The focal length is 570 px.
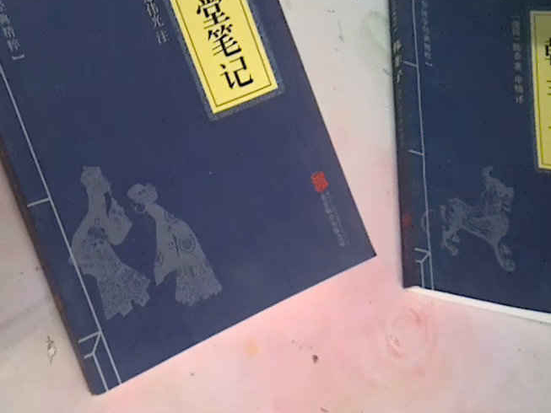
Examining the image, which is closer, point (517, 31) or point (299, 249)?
point (299, 249)

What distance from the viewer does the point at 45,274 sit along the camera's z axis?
19.1cm

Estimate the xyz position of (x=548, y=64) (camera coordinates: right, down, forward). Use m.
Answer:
(0.143, -0.073, 0.363)

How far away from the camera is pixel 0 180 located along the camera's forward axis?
0.190 meters

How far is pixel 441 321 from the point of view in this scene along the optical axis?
0.301 meters

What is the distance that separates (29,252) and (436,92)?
0.229 metres

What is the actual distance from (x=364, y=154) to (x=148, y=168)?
126 millimetres

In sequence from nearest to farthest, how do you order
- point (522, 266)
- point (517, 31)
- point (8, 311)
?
point (8, 311) < point (522, 266) < point (517, 31)

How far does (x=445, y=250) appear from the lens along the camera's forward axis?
11.90 inches

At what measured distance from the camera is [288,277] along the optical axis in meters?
0.232

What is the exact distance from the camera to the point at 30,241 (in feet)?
0.628

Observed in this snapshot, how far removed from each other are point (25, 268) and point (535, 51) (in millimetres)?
304

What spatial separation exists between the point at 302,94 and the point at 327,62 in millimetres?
66

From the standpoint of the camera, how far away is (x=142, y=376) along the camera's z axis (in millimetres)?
203

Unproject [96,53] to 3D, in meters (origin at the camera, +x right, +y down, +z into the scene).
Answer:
(-0.070, -0.056, 0.212)

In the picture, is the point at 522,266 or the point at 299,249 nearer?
the point at 299,249

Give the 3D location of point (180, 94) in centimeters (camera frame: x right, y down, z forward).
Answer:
(-4.0, -4.1, 22.5)

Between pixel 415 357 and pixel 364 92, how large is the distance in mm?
125

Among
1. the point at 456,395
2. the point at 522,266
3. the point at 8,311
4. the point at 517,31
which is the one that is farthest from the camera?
the point at 517,31

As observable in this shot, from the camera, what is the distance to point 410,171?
30.5cm

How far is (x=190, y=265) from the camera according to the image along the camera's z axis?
0.214m

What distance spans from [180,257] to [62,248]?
4.5 centimetres
